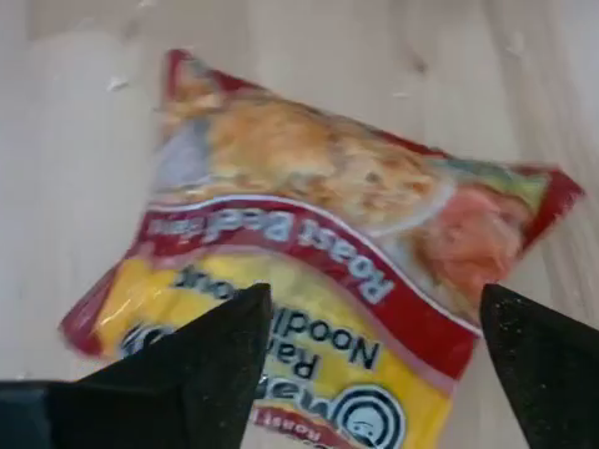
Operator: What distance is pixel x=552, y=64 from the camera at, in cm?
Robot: ~15.2 centimetres
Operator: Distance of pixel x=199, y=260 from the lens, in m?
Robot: ~0.137 metres
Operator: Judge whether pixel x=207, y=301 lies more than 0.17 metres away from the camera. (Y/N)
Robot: N
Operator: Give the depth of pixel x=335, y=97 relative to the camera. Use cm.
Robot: ~16.4 centimetres
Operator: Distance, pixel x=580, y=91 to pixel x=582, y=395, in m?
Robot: ~0.134 metres
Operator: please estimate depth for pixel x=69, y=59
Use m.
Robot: ~0.187 metres
